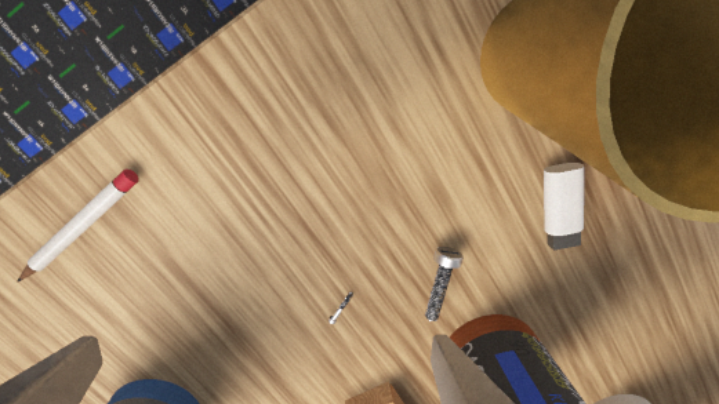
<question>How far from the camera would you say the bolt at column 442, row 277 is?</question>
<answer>Approximately 22.4 centimetres.</answer>
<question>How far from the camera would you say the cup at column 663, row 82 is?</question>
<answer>Approximately 16.2 centimetres.</answer>
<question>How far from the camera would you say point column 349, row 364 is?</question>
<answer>Approximately 25.3 centimetres.</answer>
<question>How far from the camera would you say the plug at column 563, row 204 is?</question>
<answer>Approximately 21.3 centimetres.</answer>
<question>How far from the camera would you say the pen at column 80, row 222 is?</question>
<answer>Approximately 20.2 centimetres.</answer>
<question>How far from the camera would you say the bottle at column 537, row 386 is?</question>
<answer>Approximately 19.4 centimetres.</answer>
